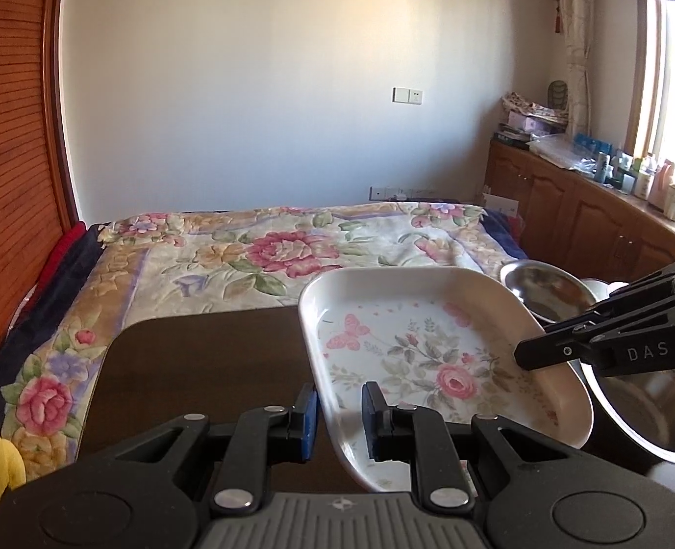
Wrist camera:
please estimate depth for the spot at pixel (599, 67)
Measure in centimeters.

145.4 centimeters.

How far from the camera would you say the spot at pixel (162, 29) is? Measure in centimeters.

145.0 centimeters.

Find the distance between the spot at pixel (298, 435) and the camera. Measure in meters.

0.096 meters.

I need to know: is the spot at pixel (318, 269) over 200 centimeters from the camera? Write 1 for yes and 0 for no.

0

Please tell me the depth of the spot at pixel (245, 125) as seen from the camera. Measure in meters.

1.843 meters.

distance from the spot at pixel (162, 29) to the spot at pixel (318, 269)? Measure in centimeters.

164.1 centimeters.

